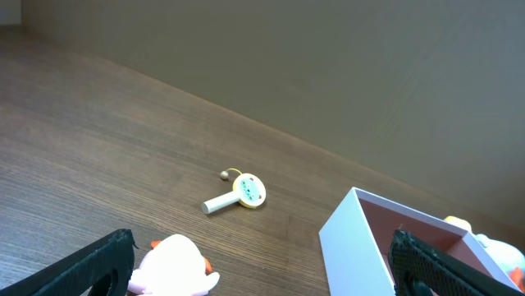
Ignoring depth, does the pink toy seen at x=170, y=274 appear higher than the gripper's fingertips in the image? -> nope
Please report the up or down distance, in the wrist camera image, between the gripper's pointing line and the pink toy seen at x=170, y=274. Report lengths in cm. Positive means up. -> -10.7
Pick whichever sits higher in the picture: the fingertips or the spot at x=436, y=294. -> the fingertips
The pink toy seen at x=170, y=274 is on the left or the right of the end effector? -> left
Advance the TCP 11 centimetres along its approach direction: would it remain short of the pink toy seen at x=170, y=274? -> nope
